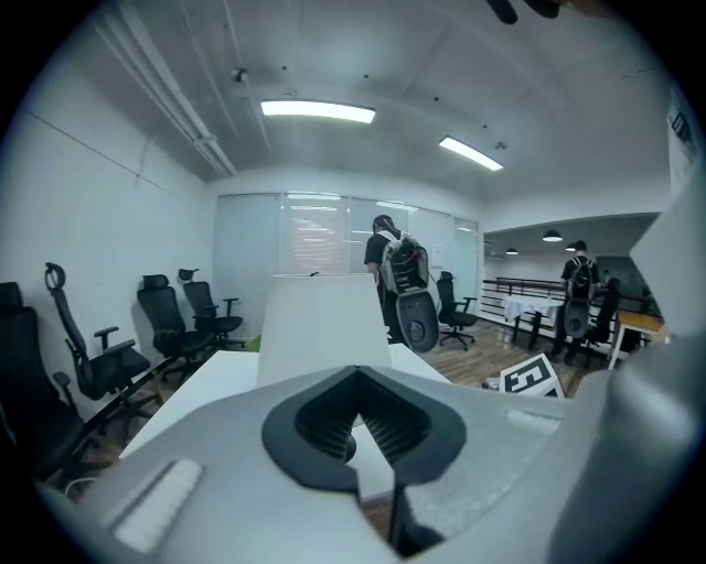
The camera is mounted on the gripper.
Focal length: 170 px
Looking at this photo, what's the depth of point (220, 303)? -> 214.4 centimeters
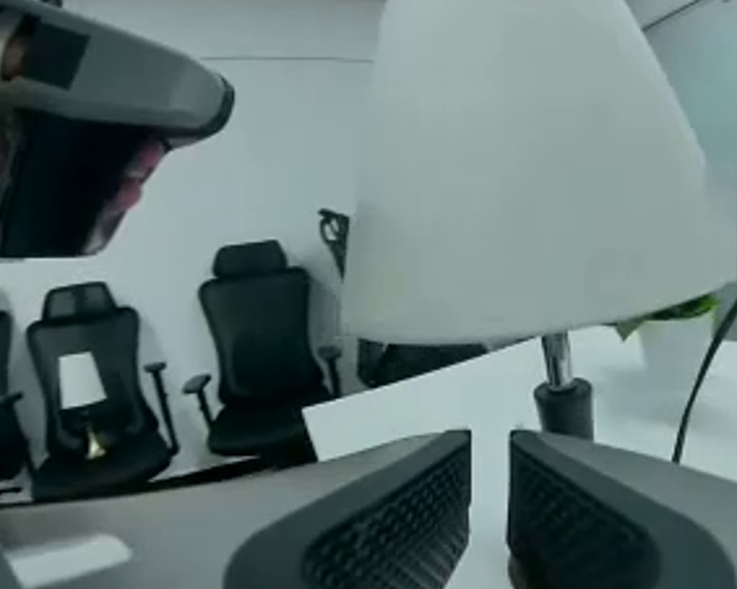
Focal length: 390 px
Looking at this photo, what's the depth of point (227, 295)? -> 183.4 centimeters
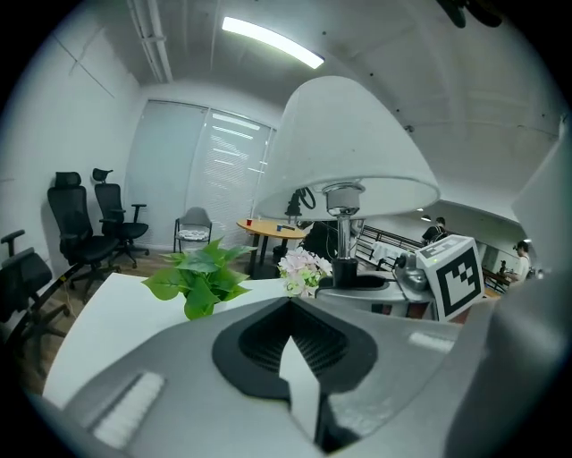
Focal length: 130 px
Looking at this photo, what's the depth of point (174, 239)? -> 141.4 centimeters
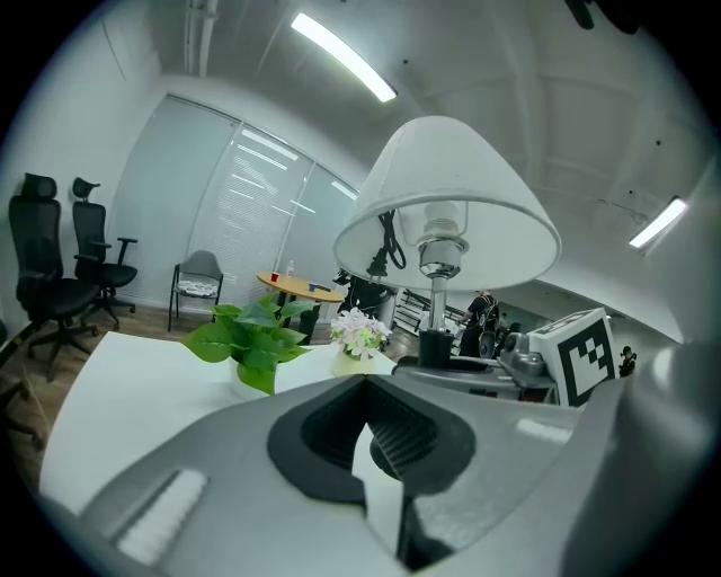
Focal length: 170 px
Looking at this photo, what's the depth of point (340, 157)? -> 211.2 centimeters
